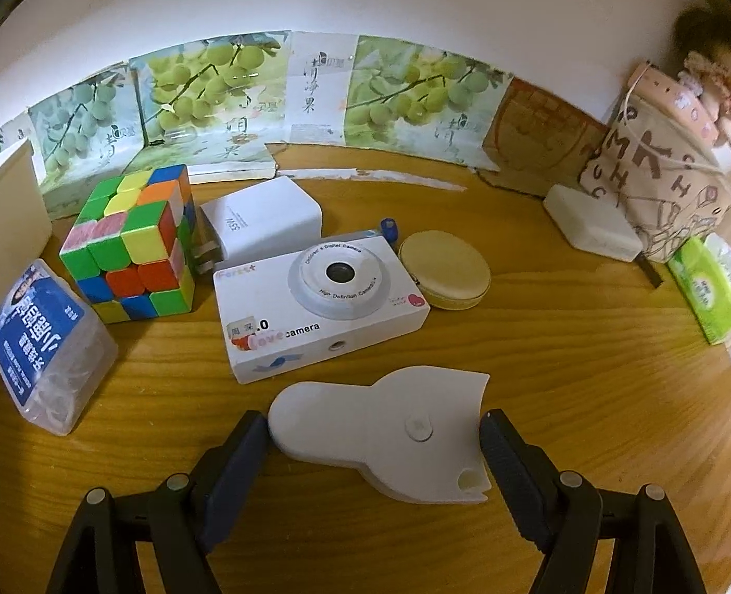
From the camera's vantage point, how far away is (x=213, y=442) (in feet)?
0.35

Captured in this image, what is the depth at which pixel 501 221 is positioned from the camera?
0.778 feet

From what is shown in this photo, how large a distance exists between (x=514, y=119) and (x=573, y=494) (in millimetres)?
360

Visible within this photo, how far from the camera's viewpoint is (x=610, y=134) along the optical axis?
276mm

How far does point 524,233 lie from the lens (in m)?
0.23

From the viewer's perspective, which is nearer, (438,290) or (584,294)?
(438,290)

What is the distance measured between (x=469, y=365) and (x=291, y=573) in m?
0.12

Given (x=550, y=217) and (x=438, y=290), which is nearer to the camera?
(x=438, y=290)

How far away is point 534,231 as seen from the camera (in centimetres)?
24.0

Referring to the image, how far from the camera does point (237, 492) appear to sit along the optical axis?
7.6 cm

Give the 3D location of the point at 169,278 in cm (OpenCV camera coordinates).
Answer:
(-8.5, -1.0, 12.1)

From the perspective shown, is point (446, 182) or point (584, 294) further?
point (446, 182)

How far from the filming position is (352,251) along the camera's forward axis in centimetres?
14.9

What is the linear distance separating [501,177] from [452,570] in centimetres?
31.4

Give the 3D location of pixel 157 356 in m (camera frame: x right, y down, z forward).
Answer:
(-0.097, 0.025, 0.125)

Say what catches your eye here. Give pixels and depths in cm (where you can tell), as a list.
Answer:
- white charger (264, 218): 15.4 cm
- white block (594, 224): 22.6 cm
- green tissue pack (709, 289)
- round beige compact (444, 270): 16.6 cm
- patterned bag (652, 169)
- blue-labelled clear box (46, 341)

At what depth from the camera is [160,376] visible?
12.0cm

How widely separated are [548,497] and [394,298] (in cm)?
10.0
